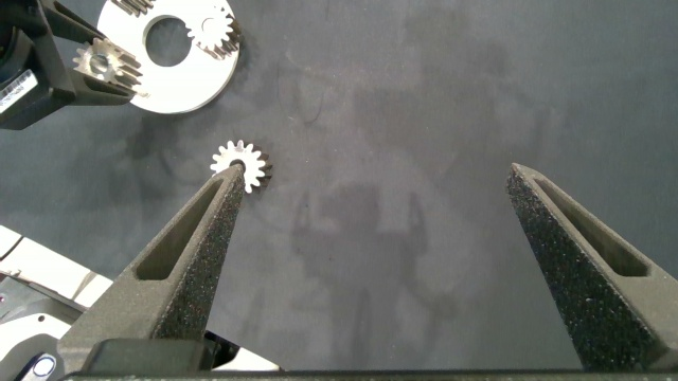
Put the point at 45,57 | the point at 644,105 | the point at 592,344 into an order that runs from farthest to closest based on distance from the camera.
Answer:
the point at 644,105, the point at 45,57, the point at 592,344

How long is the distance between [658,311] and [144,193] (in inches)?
15.11

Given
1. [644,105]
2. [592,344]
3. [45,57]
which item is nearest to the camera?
[592,344]

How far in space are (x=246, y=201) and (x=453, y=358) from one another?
0.259 m

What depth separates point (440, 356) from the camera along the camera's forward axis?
1.119 feet

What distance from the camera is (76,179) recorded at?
0.348 meters

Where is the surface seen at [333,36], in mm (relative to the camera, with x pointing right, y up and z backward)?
(-10, 151, -335)

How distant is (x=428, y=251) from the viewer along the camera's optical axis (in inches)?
13.33

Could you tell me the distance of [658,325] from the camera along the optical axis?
0.218 feet

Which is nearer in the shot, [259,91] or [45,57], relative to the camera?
[45,57]

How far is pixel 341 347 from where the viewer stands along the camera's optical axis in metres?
0.344

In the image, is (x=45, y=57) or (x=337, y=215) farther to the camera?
(x=337, y=215)

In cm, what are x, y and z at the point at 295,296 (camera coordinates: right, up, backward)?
(-4.9, -10.6, -34.4)

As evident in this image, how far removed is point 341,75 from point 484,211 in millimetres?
192

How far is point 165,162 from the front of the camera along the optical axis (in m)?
0.344

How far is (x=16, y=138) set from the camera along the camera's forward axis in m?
0.349

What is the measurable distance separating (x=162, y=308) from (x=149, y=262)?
17 mm

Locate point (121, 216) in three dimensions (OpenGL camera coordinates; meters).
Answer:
(-0.226, -0.026, -0.348)

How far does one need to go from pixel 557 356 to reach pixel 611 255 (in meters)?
0.325

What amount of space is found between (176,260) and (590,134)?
0.377 metres

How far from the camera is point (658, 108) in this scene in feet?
1.075

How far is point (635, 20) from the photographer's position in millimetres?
326

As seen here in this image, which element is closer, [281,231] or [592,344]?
[592,344]
